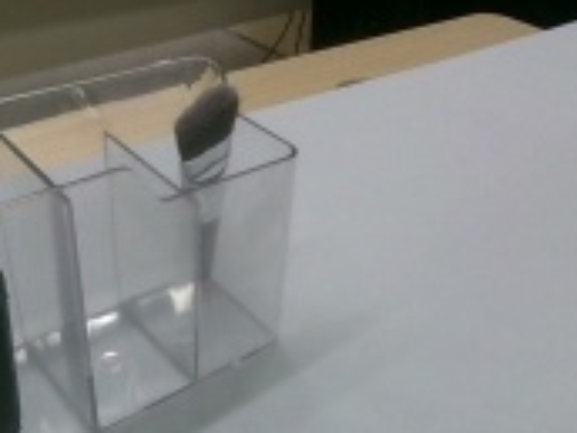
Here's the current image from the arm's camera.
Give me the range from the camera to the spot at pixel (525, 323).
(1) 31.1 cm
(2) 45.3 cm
(1)
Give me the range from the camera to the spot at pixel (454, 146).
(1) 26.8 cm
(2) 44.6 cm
(2)
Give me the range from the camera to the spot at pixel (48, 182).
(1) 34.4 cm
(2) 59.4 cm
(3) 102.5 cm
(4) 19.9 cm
(4)
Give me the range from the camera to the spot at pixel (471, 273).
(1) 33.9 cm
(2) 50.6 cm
(1)
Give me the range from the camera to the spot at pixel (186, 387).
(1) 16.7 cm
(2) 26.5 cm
(2)
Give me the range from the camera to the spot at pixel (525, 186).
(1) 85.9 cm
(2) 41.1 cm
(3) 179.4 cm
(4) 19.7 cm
(2)
